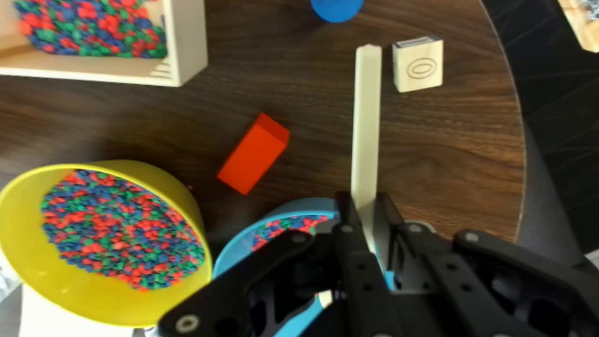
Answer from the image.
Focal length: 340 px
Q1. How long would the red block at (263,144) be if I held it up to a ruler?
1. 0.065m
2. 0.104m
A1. 1

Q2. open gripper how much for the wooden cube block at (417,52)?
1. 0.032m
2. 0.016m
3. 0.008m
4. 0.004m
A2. 1

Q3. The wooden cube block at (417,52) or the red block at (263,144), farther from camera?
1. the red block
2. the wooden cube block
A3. 1

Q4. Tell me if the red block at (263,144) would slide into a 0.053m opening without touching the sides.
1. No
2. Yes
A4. 2

